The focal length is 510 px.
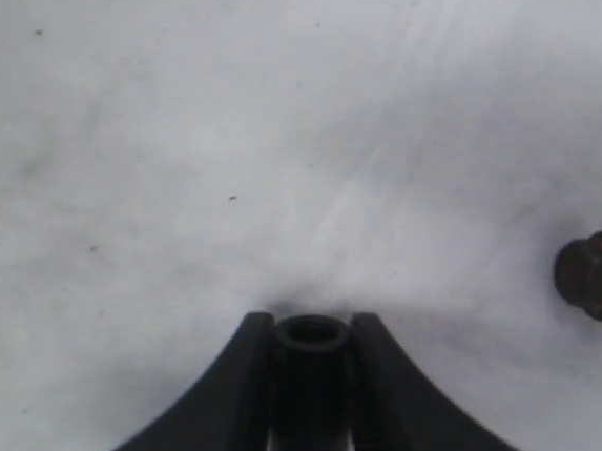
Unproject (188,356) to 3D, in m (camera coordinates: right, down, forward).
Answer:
(-0.029, 0.034, 0.136)

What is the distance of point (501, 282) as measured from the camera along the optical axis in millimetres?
131

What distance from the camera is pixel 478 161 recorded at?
0.415 feet

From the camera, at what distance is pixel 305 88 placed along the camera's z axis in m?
0.12

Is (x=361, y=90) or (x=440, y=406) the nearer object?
(x=440, y=406)

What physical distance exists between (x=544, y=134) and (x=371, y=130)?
4.3 cm

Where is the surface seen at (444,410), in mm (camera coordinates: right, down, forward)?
(22, 28, 79)

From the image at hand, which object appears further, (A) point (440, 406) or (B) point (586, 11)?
(B) point (586, 11)

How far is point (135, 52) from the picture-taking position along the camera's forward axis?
0.12 metres

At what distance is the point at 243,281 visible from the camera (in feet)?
0.44

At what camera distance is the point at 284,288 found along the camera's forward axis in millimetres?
133

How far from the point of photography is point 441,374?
135mm

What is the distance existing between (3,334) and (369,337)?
0.10 meters

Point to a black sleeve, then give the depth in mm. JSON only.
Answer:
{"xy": [310, 401], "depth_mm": 104}

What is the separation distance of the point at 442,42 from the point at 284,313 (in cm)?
7.8

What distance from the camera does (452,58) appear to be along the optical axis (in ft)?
0.40
